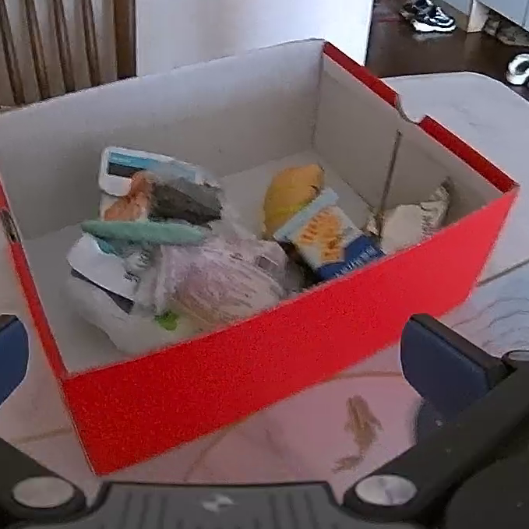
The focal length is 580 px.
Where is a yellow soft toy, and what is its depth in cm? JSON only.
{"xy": [292, 192], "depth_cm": 40.6}
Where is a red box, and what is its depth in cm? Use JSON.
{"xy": [284, 364], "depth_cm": 29.4}
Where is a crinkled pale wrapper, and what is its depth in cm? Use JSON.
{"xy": [417, 217], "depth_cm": 37.6}
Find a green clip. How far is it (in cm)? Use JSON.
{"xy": [144, 233], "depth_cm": 33.9}
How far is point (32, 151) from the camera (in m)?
0.39
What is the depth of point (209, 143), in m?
0.46
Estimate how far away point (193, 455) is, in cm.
30.2
